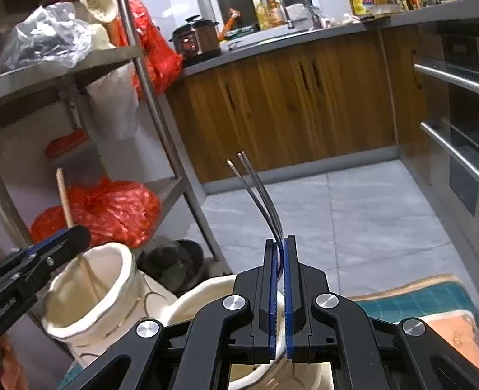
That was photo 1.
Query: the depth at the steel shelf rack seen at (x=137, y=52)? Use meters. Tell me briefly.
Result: Around 0.694 meters.
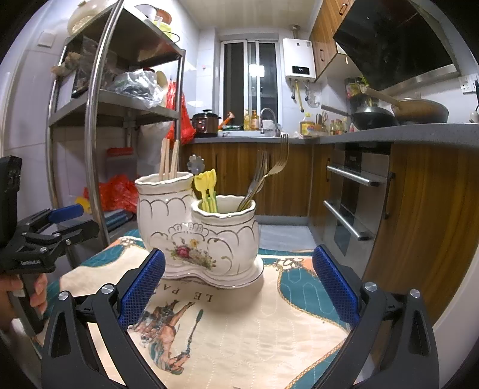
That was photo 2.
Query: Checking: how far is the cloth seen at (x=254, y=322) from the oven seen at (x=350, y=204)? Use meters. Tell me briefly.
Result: Around 0.776 meters.
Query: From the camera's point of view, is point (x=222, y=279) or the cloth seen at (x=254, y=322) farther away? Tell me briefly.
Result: The more distant is point (x=222, y=279).
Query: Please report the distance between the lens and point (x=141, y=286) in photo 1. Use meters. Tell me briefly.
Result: Its depth is about 0.160 meters.
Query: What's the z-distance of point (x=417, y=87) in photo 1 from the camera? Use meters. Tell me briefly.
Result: About 0.837 meters.
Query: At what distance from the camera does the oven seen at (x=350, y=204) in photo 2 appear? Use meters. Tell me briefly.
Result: About 0.759 meters.
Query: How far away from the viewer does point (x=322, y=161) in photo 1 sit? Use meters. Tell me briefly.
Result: Somewhere near 1.510 meters.
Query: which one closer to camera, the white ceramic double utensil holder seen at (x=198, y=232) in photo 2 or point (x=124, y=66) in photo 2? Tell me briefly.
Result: The white ceramic double utensil holder seen at (x=198, y=232) in photo 2 is closest.
